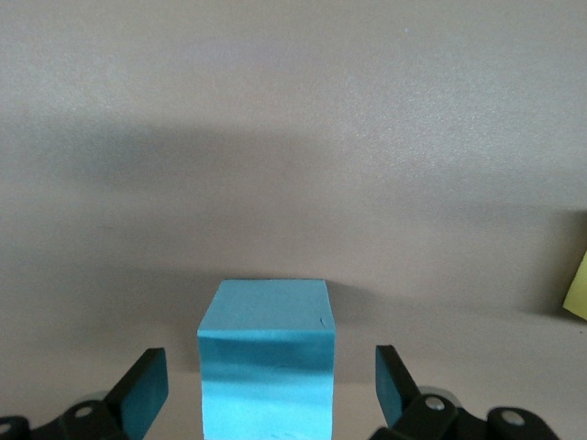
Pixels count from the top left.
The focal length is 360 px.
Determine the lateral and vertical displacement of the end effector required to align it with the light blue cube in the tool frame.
0.2 cm to the left, 1.2 cm up
